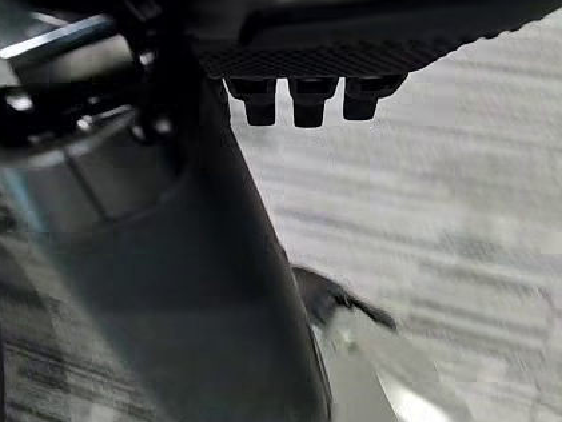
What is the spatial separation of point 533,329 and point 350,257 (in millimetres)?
263

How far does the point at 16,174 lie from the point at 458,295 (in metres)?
0.61

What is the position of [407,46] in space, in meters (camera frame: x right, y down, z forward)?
(0.021, -0.027, 0.065)

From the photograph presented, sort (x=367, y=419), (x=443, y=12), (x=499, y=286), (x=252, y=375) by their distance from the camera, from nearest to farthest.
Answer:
1. (x=443, y=12)
2. (x=252, y=375)
3. (x=367, y=419)
4. (x=499, y=286)

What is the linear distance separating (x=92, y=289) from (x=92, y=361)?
28.02 inches

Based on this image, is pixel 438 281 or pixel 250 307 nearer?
pixel 250 307

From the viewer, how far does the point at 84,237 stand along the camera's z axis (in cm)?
5.6

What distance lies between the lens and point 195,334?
0.233 ft

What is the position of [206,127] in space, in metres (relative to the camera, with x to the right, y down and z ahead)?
(-0.011, -0.013, 0.060)

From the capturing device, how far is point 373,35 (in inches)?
2.37

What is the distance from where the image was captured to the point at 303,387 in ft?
0.30

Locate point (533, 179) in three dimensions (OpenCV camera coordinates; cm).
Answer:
(36.9, -4.6, 58.6)

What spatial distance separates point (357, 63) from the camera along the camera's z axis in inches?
2.91

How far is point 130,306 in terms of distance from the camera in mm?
65

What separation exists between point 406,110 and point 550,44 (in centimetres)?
24.0

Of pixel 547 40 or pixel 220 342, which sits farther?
pixel 547 40

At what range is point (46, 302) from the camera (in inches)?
28.04

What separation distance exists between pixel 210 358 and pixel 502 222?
0.61m

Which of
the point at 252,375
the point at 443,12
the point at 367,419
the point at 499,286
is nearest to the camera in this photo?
the point at 443,12

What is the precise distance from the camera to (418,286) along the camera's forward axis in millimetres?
590

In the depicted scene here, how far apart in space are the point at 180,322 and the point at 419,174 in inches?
23.67

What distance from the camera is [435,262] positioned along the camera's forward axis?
0.59m
